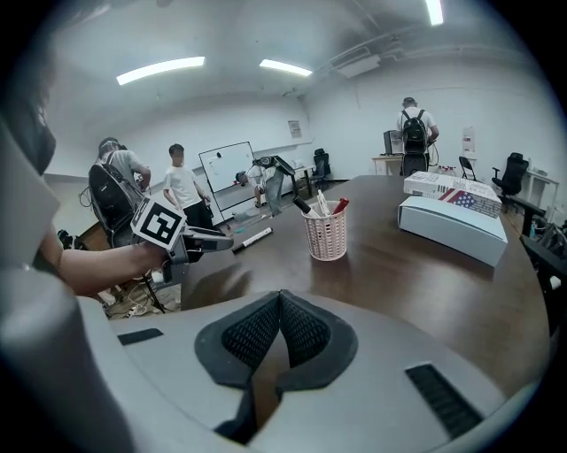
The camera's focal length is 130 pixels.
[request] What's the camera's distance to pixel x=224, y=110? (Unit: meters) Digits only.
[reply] 2.47
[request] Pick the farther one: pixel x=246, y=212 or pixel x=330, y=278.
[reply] pixel x=246, y=212
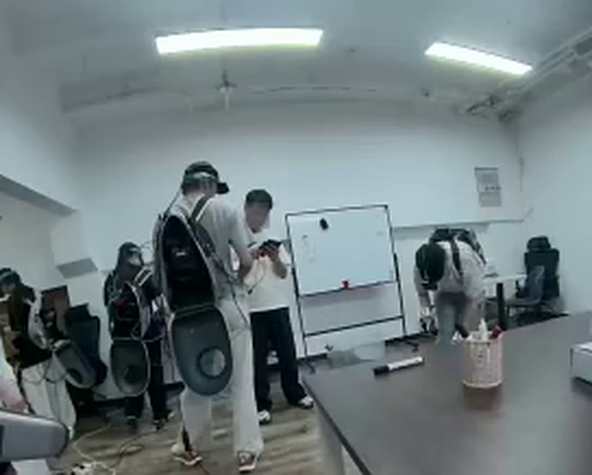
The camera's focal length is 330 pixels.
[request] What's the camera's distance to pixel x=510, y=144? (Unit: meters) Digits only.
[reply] 4.53
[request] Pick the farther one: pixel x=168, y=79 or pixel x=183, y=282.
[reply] pixel x=168, y=79
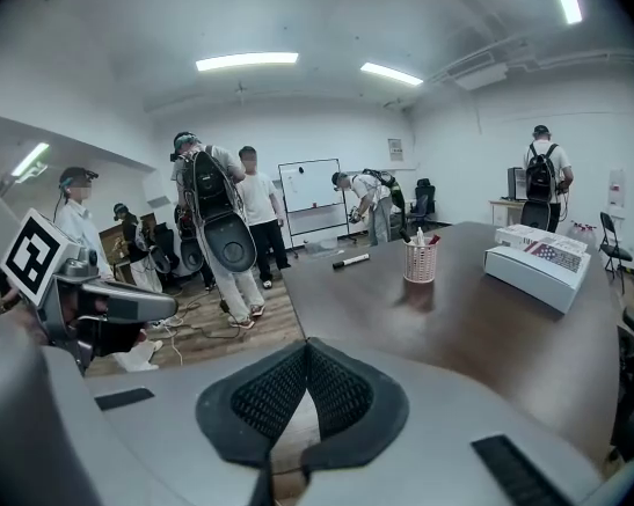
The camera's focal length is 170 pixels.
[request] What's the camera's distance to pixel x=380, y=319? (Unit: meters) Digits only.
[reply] 0.32
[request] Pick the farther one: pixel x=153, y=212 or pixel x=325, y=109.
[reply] pixel x=325, y=109
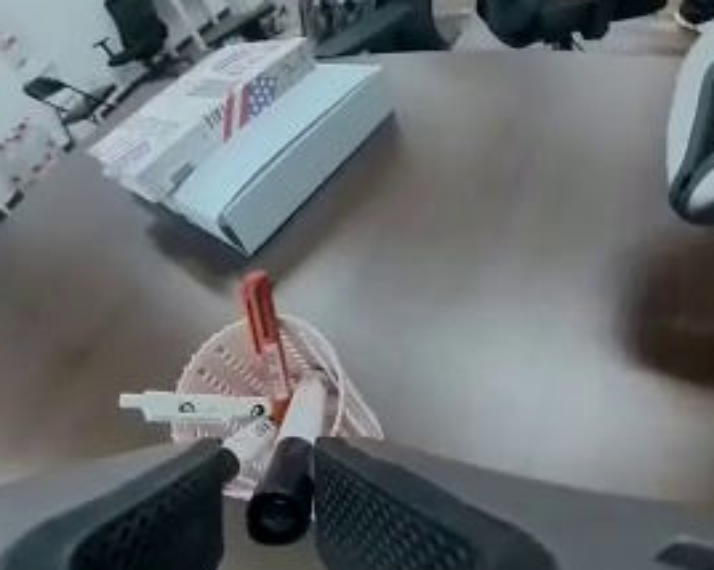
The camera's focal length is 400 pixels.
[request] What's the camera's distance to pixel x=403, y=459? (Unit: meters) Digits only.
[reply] 0.10
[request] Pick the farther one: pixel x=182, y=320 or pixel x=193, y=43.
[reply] pixel x=193, y=43
